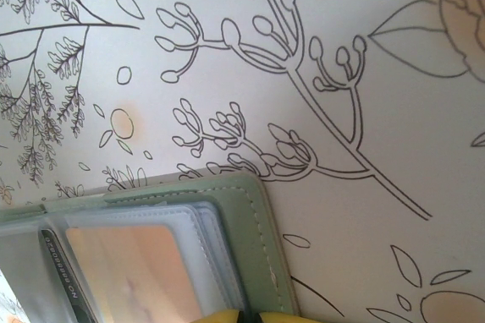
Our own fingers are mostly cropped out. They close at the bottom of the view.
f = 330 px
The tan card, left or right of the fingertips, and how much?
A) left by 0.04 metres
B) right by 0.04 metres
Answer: A
